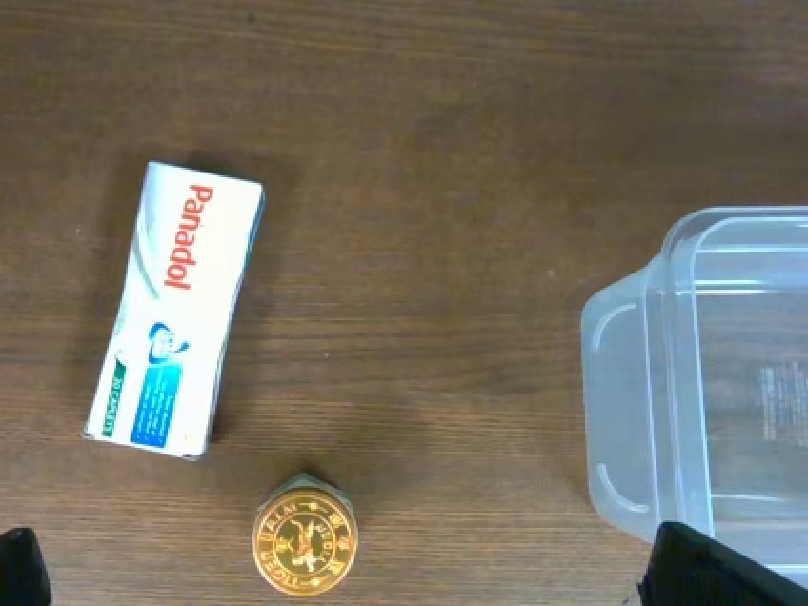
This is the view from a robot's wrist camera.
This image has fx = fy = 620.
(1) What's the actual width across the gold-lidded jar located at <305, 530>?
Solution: About 1.7 inches.
